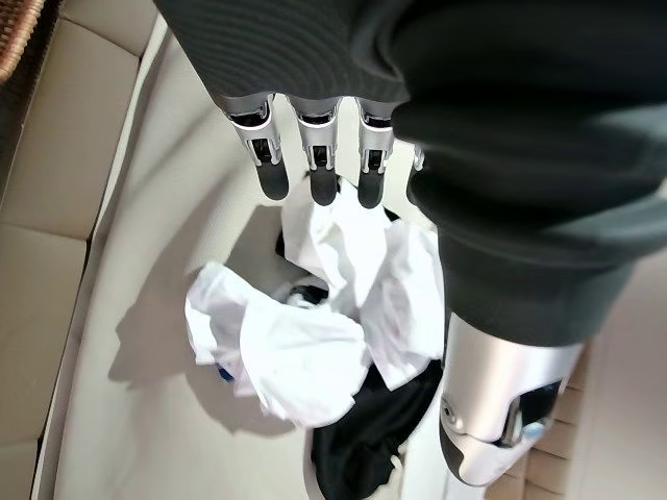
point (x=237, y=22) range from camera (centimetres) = 6.6
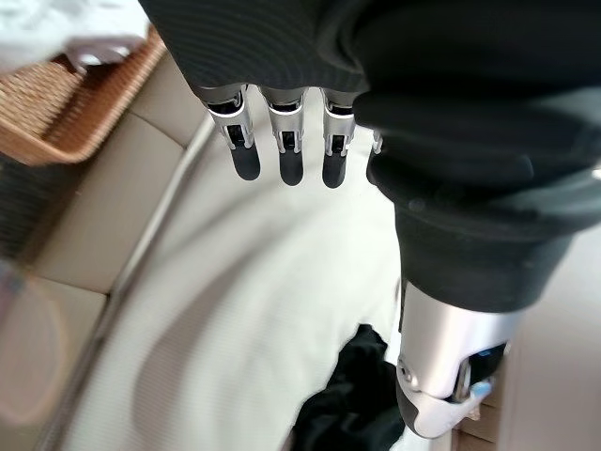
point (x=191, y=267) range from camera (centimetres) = 34.0
